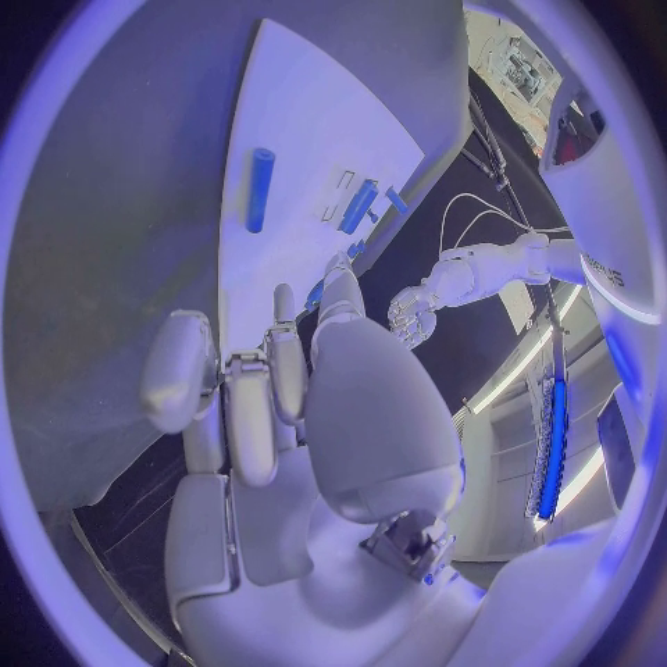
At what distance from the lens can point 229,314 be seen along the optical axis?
20.9cm

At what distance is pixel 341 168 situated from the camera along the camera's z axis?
0.163m

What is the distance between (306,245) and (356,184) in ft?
0.290

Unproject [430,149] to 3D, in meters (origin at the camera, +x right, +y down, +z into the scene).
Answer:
(0.210, -0.299, 0.276)

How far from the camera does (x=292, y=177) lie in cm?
13.1

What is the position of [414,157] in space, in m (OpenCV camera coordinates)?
(0.160, -0.256, 0.262)

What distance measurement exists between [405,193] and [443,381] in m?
1.043

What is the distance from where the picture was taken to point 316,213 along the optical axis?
194mm

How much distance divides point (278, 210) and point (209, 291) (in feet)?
0.290

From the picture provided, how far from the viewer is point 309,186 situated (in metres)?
0.154

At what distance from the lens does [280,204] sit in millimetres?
145

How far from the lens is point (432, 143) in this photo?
10.36 inches

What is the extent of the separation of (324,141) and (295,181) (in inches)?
1.44

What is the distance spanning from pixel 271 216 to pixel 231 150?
0.224 feet

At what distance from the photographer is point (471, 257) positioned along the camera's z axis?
1.130 feet

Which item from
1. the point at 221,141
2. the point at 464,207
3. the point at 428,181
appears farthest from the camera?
the point at 464,207

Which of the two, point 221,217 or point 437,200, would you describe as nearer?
point 221,217

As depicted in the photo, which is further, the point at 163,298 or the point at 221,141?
the point at 163,298

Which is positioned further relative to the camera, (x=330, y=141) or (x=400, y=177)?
(x=400, y=177)

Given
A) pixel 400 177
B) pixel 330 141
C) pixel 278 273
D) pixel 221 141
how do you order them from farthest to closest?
1. pixel 400 177
2. pixel 278 273
3. pixel 330 141
4. pixel 221 141

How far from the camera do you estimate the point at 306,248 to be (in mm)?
240

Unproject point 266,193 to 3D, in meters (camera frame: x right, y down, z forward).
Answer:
(-0.040, -0.073, 0.107)
